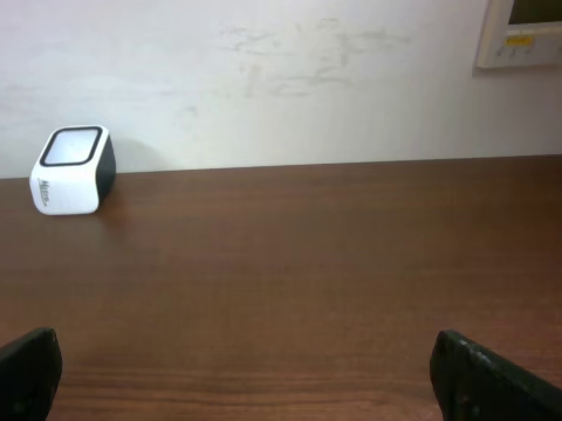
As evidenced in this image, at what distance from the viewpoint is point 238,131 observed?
597 mm

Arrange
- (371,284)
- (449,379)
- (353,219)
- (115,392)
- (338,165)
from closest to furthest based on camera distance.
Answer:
(449,379) < (115,392) < (371,284) < (353,219) < (338,165)

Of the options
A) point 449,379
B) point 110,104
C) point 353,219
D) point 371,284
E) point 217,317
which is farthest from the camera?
point 110,104

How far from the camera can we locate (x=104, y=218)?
490 mm

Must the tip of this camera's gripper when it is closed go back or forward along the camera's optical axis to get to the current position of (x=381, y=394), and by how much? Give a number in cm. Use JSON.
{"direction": "forward", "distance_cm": 18.0}

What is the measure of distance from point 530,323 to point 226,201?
35.8cm

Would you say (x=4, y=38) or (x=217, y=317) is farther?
(x=4, y=38)

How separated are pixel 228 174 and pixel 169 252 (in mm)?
217

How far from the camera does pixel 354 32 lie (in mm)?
535

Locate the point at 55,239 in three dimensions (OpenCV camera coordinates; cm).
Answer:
(-28.0, 3.6, 44.4)

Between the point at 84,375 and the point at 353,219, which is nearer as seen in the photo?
the point at 84,375

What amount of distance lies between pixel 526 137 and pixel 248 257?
50.1 cm

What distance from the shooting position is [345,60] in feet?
1.814

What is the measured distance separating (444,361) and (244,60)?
1.719 ft

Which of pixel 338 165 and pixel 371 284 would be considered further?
pixel 338 165

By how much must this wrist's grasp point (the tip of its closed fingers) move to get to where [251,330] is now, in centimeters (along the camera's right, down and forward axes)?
(-1.6, 6.8, 22.9)

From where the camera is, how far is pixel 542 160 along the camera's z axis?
638 mm

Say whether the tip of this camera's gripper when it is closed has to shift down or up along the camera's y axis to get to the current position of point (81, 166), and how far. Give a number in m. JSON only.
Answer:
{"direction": "up", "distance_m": 0.093}

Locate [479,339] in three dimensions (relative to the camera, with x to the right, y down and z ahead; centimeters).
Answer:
(15.7, 10.3, 31.9)

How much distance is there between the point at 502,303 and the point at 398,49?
367mm

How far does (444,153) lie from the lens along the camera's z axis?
63.8 centimetres

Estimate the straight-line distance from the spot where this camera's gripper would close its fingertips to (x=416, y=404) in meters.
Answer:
0.225

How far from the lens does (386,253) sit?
422 millimetres

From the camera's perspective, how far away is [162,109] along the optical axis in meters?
0.570

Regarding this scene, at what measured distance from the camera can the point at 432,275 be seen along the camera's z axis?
389 mm

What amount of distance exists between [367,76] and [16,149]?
0.569 meters

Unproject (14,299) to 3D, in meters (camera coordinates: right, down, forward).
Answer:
(-0.264, 0.089, 0.350)
